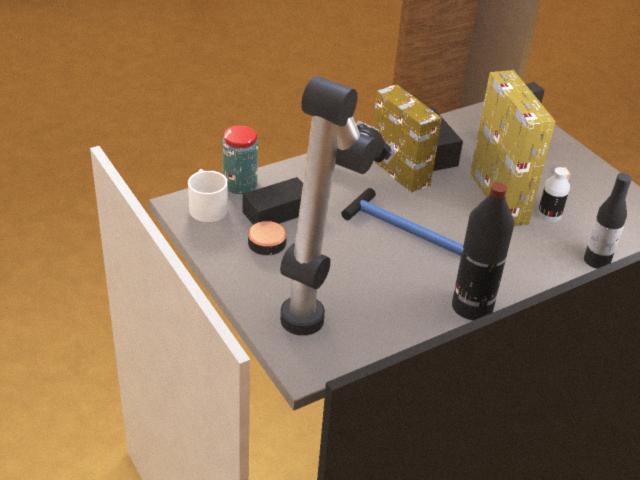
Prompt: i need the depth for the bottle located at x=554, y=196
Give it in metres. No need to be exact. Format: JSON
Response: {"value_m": 2.1}

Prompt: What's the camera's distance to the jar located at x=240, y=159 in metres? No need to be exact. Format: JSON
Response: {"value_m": 2.1}

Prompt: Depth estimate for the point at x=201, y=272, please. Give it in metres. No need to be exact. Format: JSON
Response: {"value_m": 2.0}

